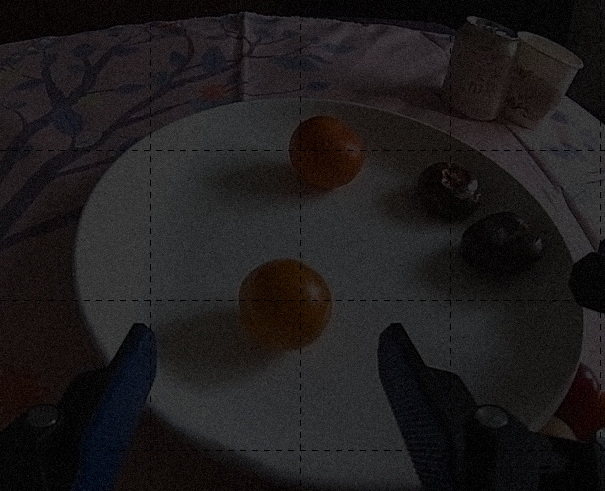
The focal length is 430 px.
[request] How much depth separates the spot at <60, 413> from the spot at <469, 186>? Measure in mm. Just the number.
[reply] 182
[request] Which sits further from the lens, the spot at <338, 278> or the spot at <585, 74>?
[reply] spot at <585, 74>
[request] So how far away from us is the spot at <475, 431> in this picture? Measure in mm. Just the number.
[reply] 72
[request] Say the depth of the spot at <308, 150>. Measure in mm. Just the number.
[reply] 245
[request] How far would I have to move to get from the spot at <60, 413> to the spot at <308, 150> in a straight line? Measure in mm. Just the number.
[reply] 202
